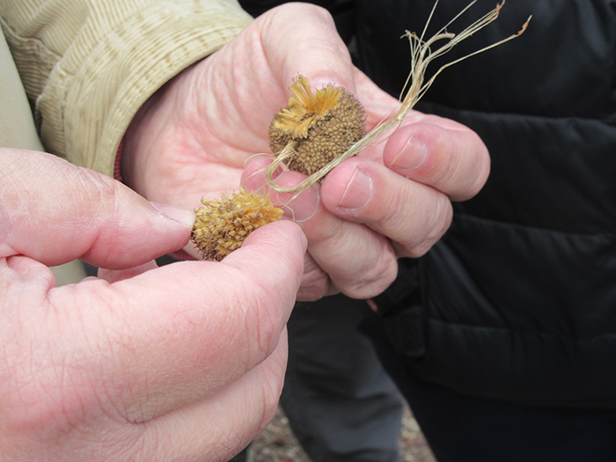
Q1. Is it the case that the spot at (51, 127) is closer to the camera than the spot at (352, 138)?
[A] No
[B] Yes
A1. A

Q2. Is it the case that the spot at (596, 62) is closer to the camera than the spot at (4, 275)?
[A] Yes
[B] No
A2. B

Q3. Please report the distance between the lens and the round spiky seed ball located at (317, 126).
[A] 150 mm
[B] 76 mm
A3. A

Q4. Say how far the round spiky seed ball located at (317, 126) is from the spot at (4, 275).
[A] 273 mm
[B] 82 mm
[C] 497 mm
[D] 150 mm
A4. B

